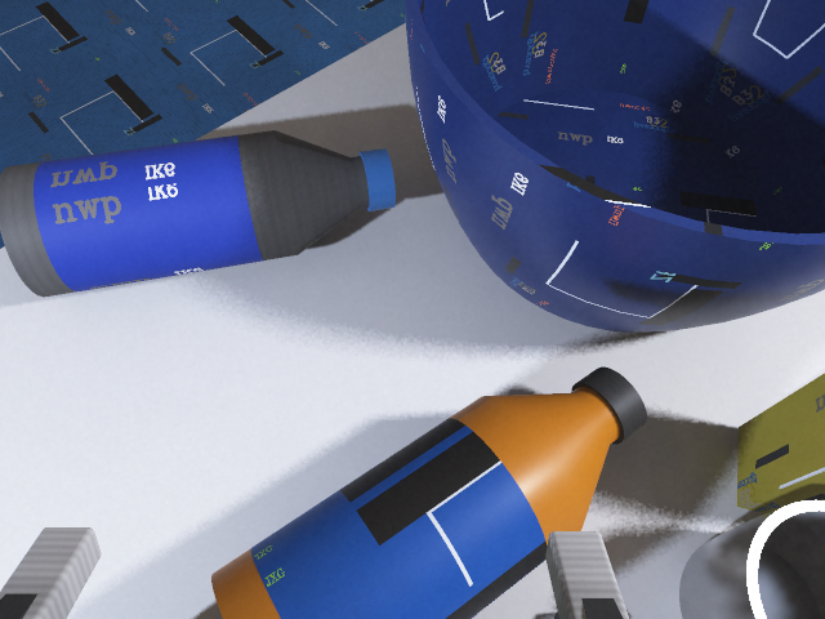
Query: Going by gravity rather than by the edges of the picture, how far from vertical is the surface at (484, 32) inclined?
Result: Roughly 18 degrees
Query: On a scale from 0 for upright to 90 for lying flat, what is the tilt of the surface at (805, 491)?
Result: Roughly 0 degrees
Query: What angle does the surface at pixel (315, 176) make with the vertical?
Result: Roughly 54 degrees
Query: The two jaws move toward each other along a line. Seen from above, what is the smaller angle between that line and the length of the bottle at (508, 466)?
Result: Roughly 35 degrees
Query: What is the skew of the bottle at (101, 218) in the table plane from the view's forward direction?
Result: Roughly 72 degrees
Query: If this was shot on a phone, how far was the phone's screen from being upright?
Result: Roughly 61 degrees
